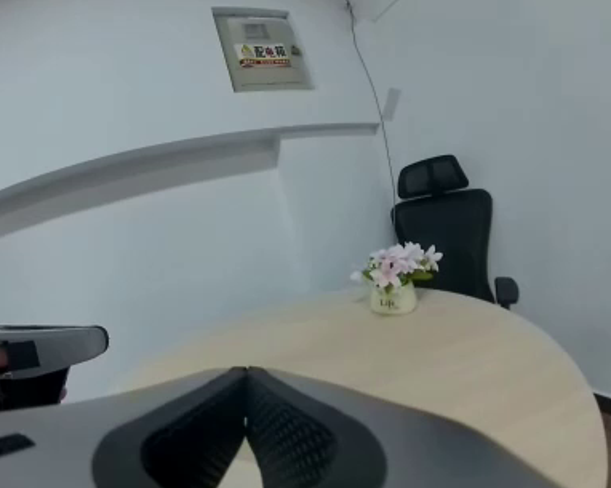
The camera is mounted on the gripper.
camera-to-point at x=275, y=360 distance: 521 mm
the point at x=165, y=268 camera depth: 946 mm
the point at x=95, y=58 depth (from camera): 647 mm
